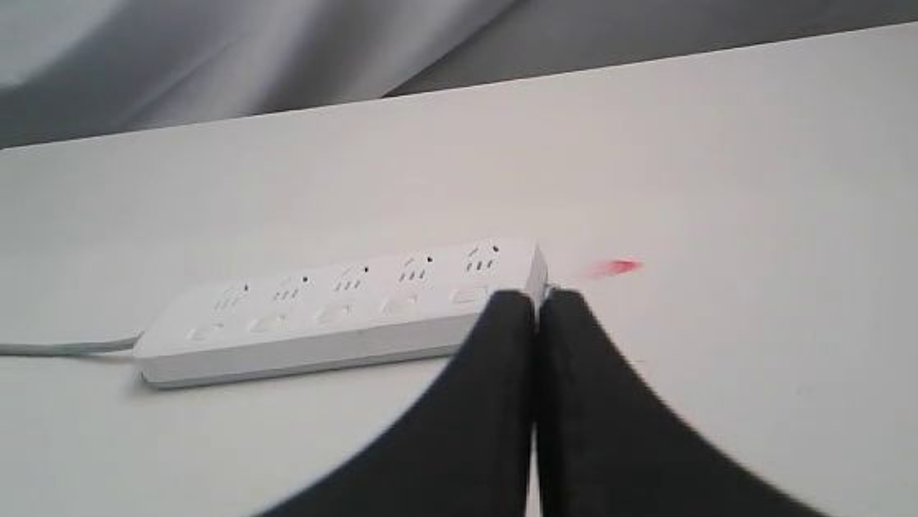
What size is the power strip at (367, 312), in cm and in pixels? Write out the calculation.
Physical span ≈ 24.5 cm
Endpoints: (133, 351), (544, 284)
Span in the image = √((544 - 133)² + (351 - 284)²) = 416 px
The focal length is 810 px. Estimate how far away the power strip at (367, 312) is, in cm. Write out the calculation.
Distance = focal length · physical span / span in the image = 810 · 24.5 / 416 = 47.7 cm
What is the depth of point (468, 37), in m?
0.952
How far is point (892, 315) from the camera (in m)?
0.368
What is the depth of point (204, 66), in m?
1.089
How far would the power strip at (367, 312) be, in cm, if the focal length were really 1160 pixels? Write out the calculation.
Distance = focal length · physical span / span in the image = 1160 · 24.5 / 416 = 68.3 cm
